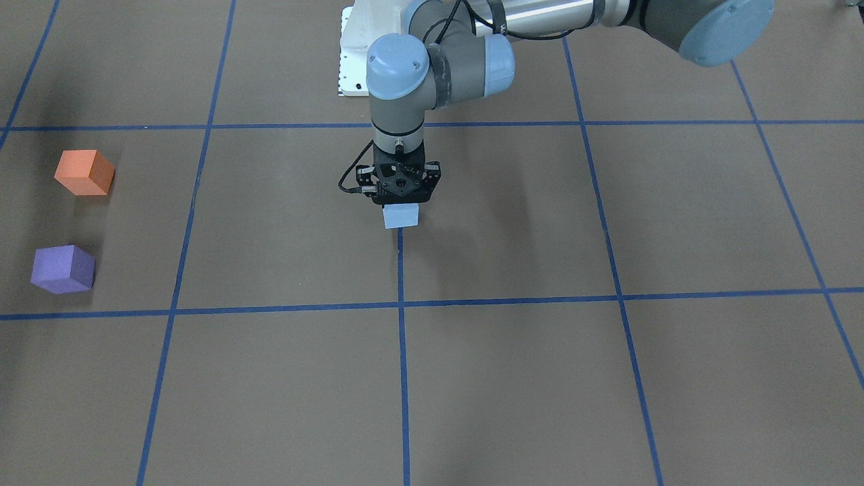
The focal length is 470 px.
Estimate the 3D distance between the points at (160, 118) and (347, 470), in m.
0.790
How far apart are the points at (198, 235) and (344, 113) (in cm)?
38.7
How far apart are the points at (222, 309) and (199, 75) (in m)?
0.544
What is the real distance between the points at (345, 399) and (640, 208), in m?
0.671
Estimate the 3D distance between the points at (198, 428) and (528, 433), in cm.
52.0
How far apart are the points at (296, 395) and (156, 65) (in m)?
0.792
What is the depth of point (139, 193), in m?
0.899
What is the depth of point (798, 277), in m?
0.892
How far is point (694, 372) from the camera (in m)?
0.810
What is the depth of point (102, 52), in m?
1.035
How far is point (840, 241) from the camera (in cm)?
92.9
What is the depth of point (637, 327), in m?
0.840
